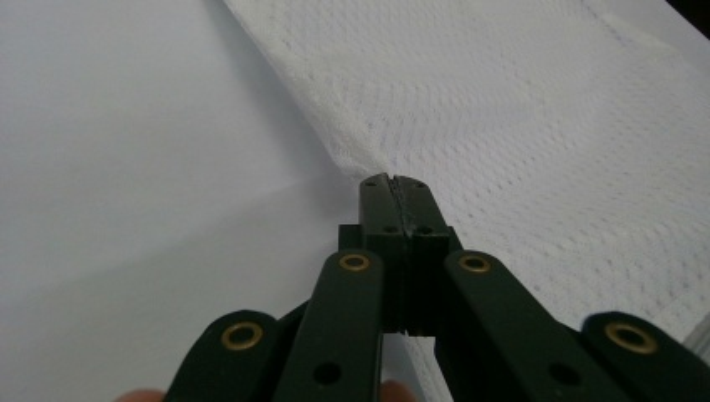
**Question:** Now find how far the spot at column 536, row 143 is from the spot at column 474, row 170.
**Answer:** 1.8 inches

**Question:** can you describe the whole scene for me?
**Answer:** a dark gripper with brass-coloured rings at its joints reaches in from the bottom, its jaws closed together. in front of it and to the right is a white, holey fabric, and the left side is a plain pale surface with soft shadows. a bit of someone's fingers seems to show at the bottom edge, and the top right corner is dark.

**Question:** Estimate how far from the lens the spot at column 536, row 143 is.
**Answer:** 7.2 inches

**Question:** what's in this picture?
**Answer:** a dark gripper with its jaws closed at the edge of a piece of white mesh cloth on a pale surface.

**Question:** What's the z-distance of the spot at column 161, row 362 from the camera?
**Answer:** 3.6 inches

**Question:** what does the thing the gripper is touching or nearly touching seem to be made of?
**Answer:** it looks like a thin mesh fabric with lots of tiny holes.

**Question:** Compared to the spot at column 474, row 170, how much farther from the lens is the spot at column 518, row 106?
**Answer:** 1.0 inches

